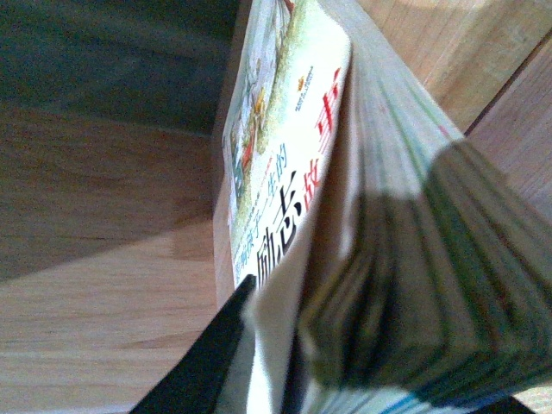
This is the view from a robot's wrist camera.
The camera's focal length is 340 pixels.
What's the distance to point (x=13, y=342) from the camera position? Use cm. The depth is 21.5 cm.
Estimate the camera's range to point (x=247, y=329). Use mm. Point (x=247, y=329) sits about 78 mm away.
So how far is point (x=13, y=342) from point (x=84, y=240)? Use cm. roughly 9.0 cm
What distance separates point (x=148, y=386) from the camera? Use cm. I'd estimate 22.2 cm.
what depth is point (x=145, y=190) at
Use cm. Close to 34.4 cm.
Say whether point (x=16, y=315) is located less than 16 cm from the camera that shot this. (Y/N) N
